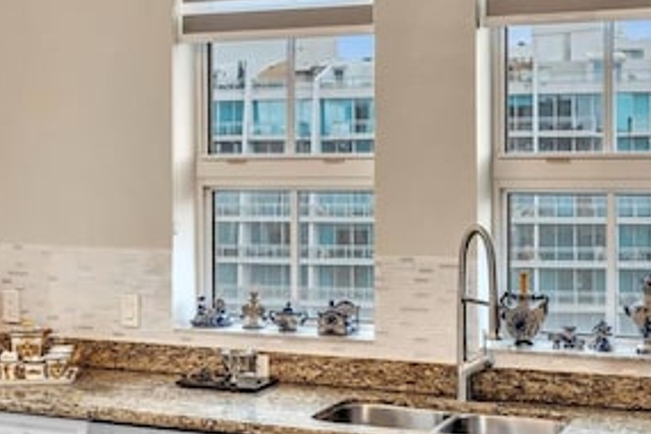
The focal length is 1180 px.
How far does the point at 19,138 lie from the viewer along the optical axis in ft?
14.0

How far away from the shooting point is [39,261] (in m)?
4.25

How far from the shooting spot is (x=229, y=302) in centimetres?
416

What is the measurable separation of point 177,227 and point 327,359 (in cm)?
71

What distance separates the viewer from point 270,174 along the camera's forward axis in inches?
159

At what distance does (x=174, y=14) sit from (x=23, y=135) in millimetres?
750

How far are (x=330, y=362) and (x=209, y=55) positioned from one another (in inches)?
46.2

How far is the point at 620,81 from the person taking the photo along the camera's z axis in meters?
3.65

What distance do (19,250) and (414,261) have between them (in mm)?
1519

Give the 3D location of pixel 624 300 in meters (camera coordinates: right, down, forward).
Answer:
(0.92, 0.25, 3.67)

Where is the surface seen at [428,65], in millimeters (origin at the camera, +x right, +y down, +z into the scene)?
(319, -474, 3671)

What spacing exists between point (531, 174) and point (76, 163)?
1.61 meters

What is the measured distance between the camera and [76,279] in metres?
4.20

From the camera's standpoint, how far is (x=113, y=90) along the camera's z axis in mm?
4112

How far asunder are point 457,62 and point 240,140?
2.89 feet

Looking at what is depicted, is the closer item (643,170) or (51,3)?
(643,170)

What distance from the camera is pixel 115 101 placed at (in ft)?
13.5

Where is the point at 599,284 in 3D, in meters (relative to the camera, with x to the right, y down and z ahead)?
(0.85, 0.21, 3.69)

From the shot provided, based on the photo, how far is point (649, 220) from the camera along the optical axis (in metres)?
3.61
